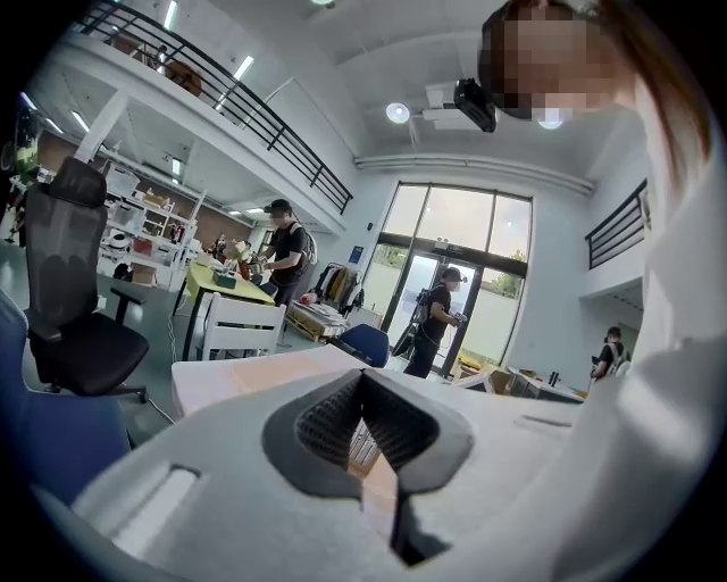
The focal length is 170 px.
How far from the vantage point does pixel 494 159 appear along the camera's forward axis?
104.66 inches

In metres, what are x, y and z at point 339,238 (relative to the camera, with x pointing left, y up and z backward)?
(0.664, 1.363, -4.667)

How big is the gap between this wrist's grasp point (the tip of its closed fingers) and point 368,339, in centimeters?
130.8

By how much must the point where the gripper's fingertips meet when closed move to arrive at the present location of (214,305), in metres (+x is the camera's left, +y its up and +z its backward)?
(0.604, -0.021, -0.449)

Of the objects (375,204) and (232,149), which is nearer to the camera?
(232,149)

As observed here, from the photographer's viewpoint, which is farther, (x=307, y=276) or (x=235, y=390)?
(x=307, y=276)

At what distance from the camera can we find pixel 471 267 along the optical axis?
3272 millimetres

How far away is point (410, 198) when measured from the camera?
13.955 feet

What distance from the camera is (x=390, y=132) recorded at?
386.4 cm

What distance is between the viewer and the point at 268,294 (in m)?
1.525

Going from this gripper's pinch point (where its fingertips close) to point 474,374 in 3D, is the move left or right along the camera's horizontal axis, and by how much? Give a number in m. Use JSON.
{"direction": "right", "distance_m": 1.717}

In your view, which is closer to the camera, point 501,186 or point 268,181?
point 268,181

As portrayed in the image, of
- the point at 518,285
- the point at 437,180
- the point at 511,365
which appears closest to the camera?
the point at 511,365

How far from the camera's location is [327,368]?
0.627 meters

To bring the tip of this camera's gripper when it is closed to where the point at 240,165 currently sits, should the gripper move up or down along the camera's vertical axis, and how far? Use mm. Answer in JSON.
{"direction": "up", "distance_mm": 2069}

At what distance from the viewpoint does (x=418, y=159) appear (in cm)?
362.8

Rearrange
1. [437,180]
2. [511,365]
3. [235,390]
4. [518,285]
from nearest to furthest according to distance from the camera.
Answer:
1. [235,390]
2. [511,365]
3. [518,285]
4. [437,180]

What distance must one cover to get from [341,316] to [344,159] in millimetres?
4272

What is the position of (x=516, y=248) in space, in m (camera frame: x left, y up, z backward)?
(-3.248, 0.814, -2.871)

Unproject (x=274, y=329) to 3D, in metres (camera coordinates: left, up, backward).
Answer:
(0.470, -0.225, -0.838)

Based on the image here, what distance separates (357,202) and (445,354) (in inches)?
177.28

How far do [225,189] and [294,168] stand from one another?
8.143 ft

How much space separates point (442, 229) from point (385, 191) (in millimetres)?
1885

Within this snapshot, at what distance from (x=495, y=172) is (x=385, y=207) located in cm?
284.5

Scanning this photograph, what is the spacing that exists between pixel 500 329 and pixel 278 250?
13.058ft

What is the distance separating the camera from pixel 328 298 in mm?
3886

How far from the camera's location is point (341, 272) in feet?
12.900
